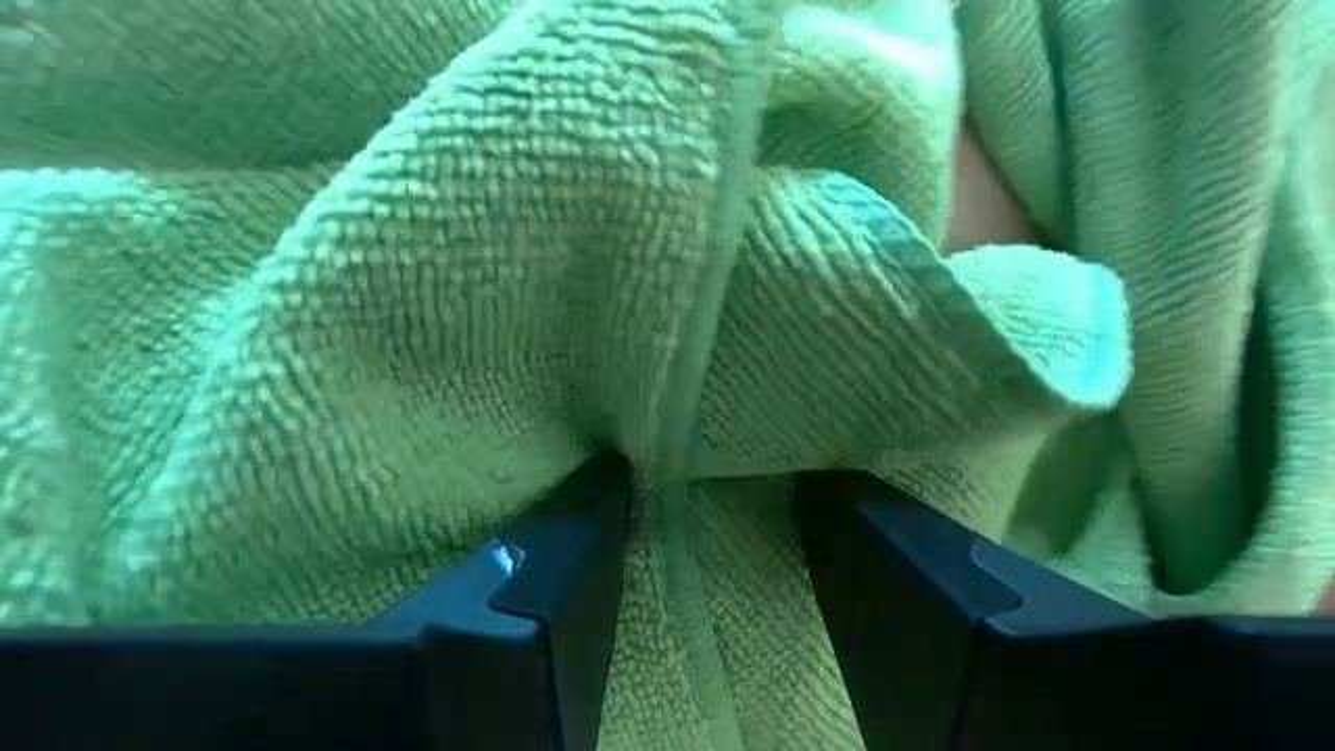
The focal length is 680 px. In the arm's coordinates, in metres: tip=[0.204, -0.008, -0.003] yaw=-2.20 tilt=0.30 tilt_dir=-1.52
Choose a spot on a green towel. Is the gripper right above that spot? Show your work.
Green towel: at (672, 451)
Going straight down, the gripper lands at: (730, 487)
Offset right in the image ≈ -0.012 m
Offset up in the image ≈ 0.010 m
Image right, in the arm's axes = (cos(yaw), sin(yaw)) = (cos(-2.20), sin(-2.20)) = (-0.589, -0.808)
Image up, in the arm's axes = (-sin(yaw), cos(yaw)) = (0.808, -0.589)
Move = offset right × image right + offset up × image up = -0.012 × (-0.589, -0.808) + 0.010 × (0.808, -0.589) = (0.015, 0.004) m
Goal = tip + move = (0.204, -0.008) + (0.015, 0.004) = (0.219, -0.004) m
Distance to move = √(0.015² + 0.004²) = 0.016 m
Lined up (within 0.02 m)? 0.016 < 0.02, so yes
